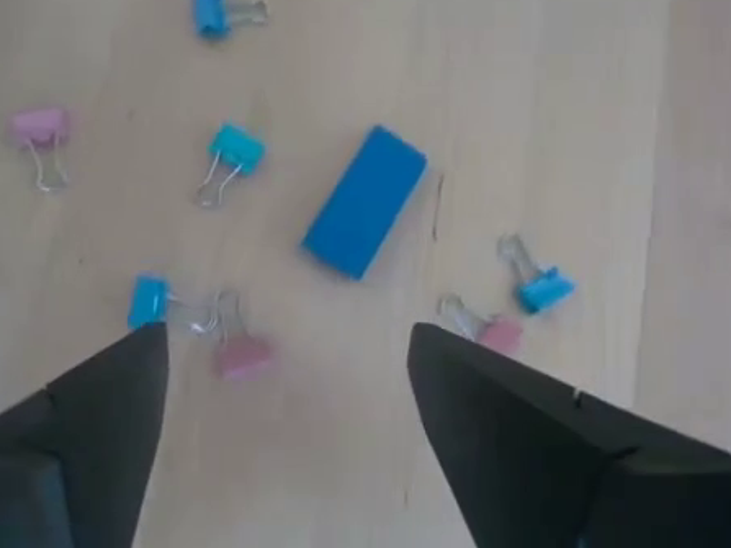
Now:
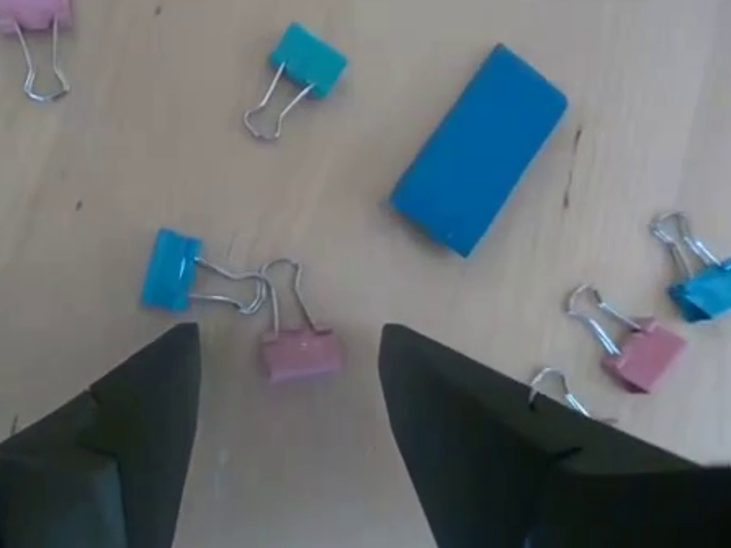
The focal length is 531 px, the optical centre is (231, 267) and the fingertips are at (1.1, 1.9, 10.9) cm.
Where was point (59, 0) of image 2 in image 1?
[58, 122]
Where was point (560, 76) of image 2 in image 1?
[425, 143]
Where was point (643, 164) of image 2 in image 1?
[489, 203]
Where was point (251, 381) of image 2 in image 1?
[209, 382]
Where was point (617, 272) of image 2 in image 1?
[474, 283]
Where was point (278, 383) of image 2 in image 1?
[230, 381]
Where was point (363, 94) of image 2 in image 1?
[280, 168]
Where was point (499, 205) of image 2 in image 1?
[380, 241]
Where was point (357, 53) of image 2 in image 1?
[274, 139]
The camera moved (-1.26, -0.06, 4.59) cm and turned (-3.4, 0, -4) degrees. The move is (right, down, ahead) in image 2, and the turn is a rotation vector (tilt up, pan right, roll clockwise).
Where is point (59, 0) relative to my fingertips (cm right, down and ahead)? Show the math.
In image 1: (58, 122)
Lens distortion: small
Corrected for the turn = (58, 122) rotated by (3.4, 0, 4) degrees = (67, 76)
Disparity in y = 76 − 0 = 76 px
Pixels from centre = 76 − 267 = -191 px
Depth = (focal length × move down − pixels from centre × move ahead) ÷ disparity = (531 × (-0.06) − (-191) × 4.59) ÷ 76 = (-31.86 − (-876.69)) ÷ 76 = 844.83 ÷ 76 = 11.1 cm
Right of the camera = (x − centre x) × depth ÷ focal length = (59 − 231) × 11.1 ÷ 531 = -3.6 cm
Down from the camera = (y − centre y) × depth ÷ focal length = (0 − 267) × 11.1 ÷ 531 = -5.6 cm
From the fingertips = (right, down, depth) − fingertips = (-3.6, -5.6, 11.1) − (1.1, 1.9, 10.9) = (-4.7, -7.5, 0.2) cm
Between the fingers? no
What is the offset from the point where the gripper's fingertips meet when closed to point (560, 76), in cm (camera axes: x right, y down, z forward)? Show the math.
In image 1: (425, 143)
Lens distortion: small
Corrected for the turn = (425, 143) rotated by (3.4, 0, 4) degrees = (437, 123)
Disparity in x = 437 − 560 = -123 px
Pixels from centre = 437 − 231 = 206 px
Depth = (focal length × move right − pixels from centre × move ahead) ÷ disparity = (531 × (-1.26) − 206 × 4.59) ÷ (-123) = (-669.06 − 945.54) ÷ (-123) = -1614.6 ÷ (-123) = 13.1 cm
Right of the camera = (x − centre x) × depth ÷ focal length = (560 − 231) × 13.1 ÷ 531 = 8.1 cm
Down from the camera = (y − centre y) × depth ÷ focal length = (76 − 267) × 13.1 ÷ 531 = -4.7 cm
From the fingertips = (right, down, depth) − fingertips = (8.1, -4.7, 13.1) − (1.1, 1.9, 10.9) = (7.0, -6.6, 2.2) cm
Between the fingers? no
